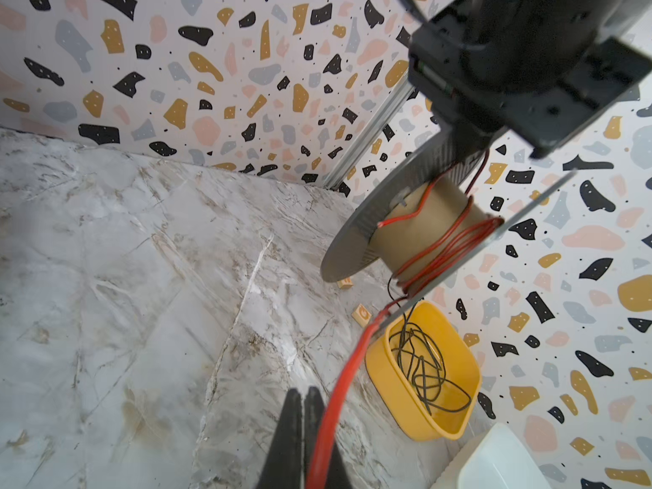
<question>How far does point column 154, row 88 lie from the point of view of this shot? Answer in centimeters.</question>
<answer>44.5 cm</answer>
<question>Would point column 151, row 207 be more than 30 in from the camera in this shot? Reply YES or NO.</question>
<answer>NO</answer>
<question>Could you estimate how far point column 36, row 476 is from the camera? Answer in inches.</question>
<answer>7.6 in</answer>
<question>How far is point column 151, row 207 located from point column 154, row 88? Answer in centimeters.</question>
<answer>20.0 cm</answer>
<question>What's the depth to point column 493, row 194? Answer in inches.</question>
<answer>24.5 in</answer>
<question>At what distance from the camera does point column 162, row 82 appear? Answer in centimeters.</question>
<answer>44.4 cm</answer>
